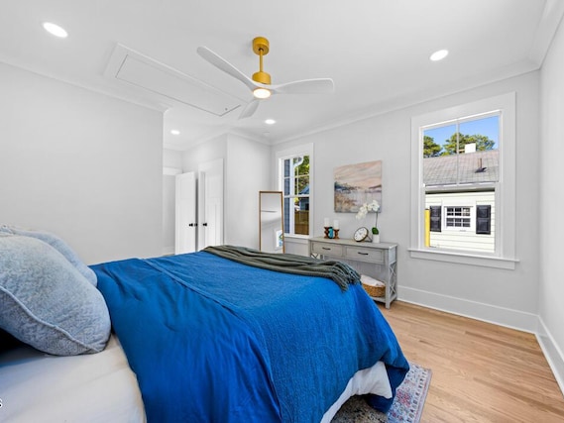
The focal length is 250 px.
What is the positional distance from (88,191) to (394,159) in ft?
12.2

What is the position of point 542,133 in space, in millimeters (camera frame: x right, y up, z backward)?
(2415, 725, -2260)

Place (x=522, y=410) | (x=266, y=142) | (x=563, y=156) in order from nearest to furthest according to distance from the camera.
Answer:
(x=522, y=410) < (x=563, y=156) < (x=266, y=142)

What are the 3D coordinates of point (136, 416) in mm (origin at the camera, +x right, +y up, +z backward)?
(-392, -553, -673)

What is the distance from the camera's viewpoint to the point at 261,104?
3331 mm

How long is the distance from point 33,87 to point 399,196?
4190 mm

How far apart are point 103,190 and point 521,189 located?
14.7 ft

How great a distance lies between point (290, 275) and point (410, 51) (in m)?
2.26

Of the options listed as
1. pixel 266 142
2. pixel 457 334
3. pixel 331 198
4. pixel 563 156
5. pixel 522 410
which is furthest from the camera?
pixel 266 142

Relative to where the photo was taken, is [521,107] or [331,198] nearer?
[521,107]

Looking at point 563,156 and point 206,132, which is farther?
point 206,132

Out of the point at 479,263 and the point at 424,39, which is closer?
the point at 424,39

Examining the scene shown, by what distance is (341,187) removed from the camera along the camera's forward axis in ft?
12.5

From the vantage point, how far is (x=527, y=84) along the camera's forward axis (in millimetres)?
2389

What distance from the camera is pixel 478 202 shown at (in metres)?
2.72

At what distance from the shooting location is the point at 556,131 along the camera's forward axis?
1.90 metres

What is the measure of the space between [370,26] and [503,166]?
1.97m

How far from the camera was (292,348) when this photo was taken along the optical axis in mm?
1048

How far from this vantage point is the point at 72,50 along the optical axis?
7.39ft

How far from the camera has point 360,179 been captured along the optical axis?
359 cm

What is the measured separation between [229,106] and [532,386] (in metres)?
3.92

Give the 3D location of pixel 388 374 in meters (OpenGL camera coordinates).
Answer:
(0.65, -1.00, -1.50)

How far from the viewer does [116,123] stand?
299 cm
